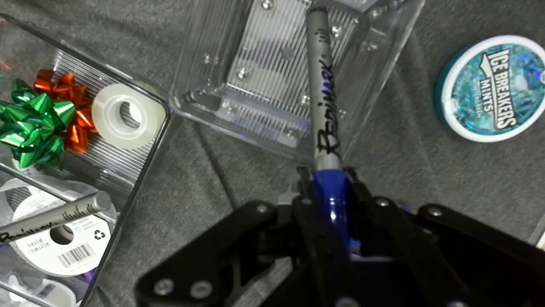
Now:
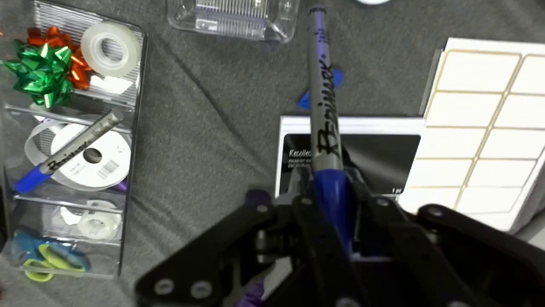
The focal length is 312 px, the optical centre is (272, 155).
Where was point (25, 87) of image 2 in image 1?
[4, 137]
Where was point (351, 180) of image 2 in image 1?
on the gripper
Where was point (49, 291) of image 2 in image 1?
out of view
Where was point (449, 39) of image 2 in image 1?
out of view
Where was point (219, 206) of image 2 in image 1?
out of view
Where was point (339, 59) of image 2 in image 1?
[410, 193]
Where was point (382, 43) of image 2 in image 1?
[471, 188]
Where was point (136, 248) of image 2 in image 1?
out of view
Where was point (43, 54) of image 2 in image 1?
[37, 106]
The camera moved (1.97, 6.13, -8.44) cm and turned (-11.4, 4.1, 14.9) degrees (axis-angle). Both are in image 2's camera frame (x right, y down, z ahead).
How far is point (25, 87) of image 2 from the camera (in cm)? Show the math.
Match in image 1: (4, 137)
Lens distortion: small
Corrected for the turn = (4, 137) rotated by (11.4, -4.1, -14.9) degrees = (-44, 150)
Parallax in x = -44 - 25 = -69 px
Pixels from centre = -44 - 272 = -316 px
Depth = (focal length * move right - pixels from centre * move ahead) / parallax = (312 * 1.97 - (-316) * (-8.44)) / (-69) = (614.64 - 2667.04) / (-69) = -2052.4 / (-69) = 29.7 cm
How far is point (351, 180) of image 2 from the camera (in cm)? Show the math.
Match in image 1: it moves with the camera, so can't triangulate
Estimated depth ~ 15.4 cm
